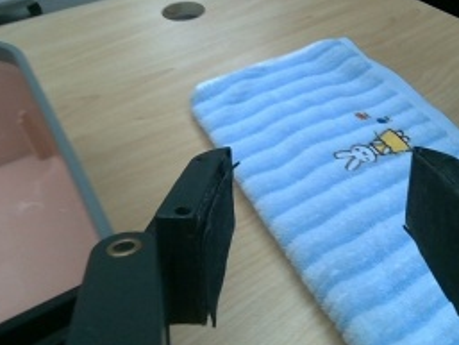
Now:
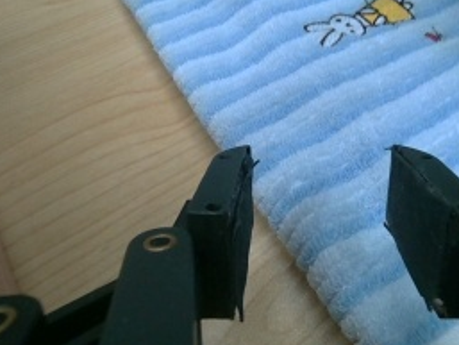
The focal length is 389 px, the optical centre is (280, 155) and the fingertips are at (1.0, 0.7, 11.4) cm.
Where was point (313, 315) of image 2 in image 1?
out of view
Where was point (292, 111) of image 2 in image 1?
[328, 219]
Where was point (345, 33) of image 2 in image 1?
[362, 160]
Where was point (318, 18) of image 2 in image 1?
[343, 147]
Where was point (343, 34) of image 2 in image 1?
[361, 161]
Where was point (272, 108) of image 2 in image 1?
[314, 215]
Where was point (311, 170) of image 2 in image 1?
[344, 262]
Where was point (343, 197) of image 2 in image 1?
[365, 282]
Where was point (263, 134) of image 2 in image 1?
[309, 235]
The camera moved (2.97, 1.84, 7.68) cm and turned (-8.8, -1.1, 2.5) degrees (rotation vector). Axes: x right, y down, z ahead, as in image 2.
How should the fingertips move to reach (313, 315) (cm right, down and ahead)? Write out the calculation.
In image 1: out of view, so can't triangulate
Depth by eye ≈ 12.8 cm
Right of the camera = (x - centre x) · depth / focal length = (313 - 280) · 12.8 / 389 = 1.1 cm
Down from the camera = (y - centre y) · depth / focal length = (315 - 155) · 12.8 / 389 = 5.3 cm
From the fingertips = (right, down, depth) - fingertips = (1.1, 5.3, 12.8) - (1.0, 0.7, 11.4) = (0.1, 4.6, 1.4) cm
Between the fingers? no
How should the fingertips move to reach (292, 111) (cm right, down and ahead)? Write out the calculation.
In image 1: (328, 219)
Lens distortion: small
Without the rotation = (328, 219) rotated by (8.8, 1.1, -2.5) degrees = (336, 157)
Parallax in y = 157 - 111 = 46 px
Pixels from centre = 157 - 155 = 2 px
Depth = (focal length · move down - pixels from centre · move ahead) / parallax = (389 · 1.84 - 2 · 7.68) / 46 = (715.76 - 15.36) / 46 = 700.4 / 46 = 15.2 cm
Right of the camera = (x - centre x) · depth / focal length = (292 - 280) · 15.2 / 389 = 0.5 cm
Down from the camera = (y - centre y) · depth / focal length = (111 - 155) · 15.2 / 389 = -1.7 cm
From the fingertips = (right, down, depth) - fingertips = (0.5, -1.7, 15.2) - (1.0, 0.7, 11.4) = (-0.5, -2.4, 3.8) cm
Between the fingers? no
